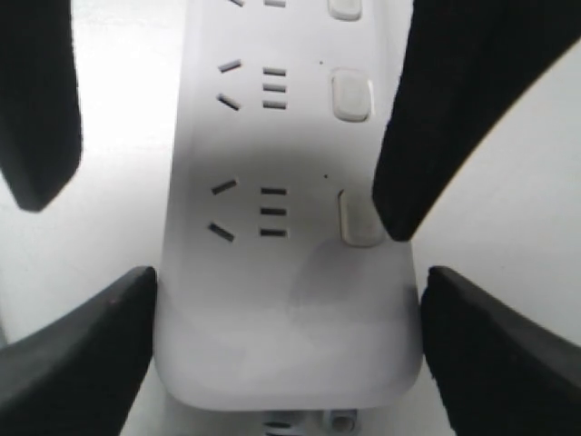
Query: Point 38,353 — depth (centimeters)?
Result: 7.4 cm
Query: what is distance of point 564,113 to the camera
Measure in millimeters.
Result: 193 mm
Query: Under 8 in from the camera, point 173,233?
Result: Yep
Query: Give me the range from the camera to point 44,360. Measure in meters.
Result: 0.072 m
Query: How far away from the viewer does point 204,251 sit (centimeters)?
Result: 11.0 cm
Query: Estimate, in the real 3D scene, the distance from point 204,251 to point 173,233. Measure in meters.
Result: 0.009 m
